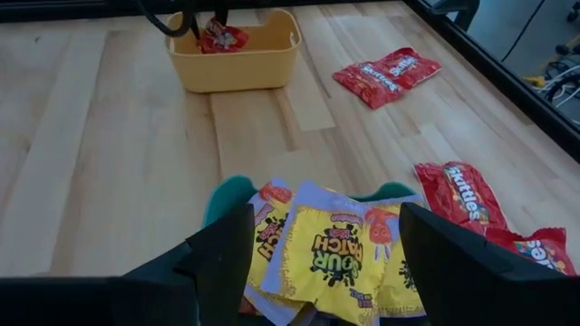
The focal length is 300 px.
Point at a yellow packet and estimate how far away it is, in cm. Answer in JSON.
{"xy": [324, 272], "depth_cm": 17.9}
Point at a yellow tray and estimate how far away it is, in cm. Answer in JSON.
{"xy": [255, 68], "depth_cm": 33.2}
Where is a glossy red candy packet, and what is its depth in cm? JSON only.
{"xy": [224, 39], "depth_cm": 34.9}
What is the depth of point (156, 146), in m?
0.306
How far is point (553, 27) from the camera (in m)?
2.375
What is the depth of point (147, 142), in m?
0.308
